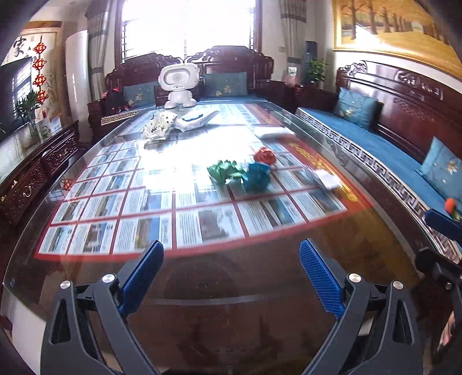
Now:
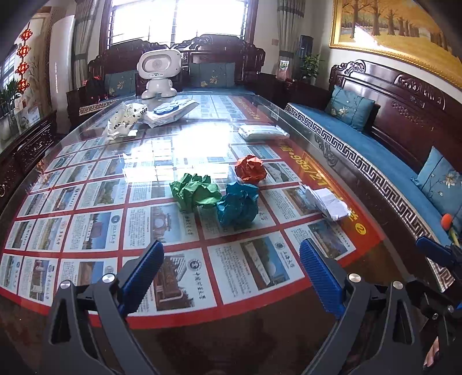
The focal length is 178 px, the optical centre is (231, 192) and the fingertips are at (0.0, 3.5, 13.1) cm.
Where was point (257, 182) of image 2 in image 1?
[270, 164]
